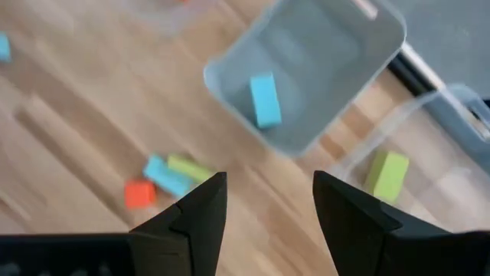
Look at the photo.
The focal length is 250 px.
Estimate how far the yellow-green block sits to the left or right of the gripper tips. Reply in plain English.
For the fingers to line up with the yellow-green block, the hand should shift 0.163 metres to the right.
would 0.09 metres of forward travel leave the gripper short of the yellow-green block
Yep.
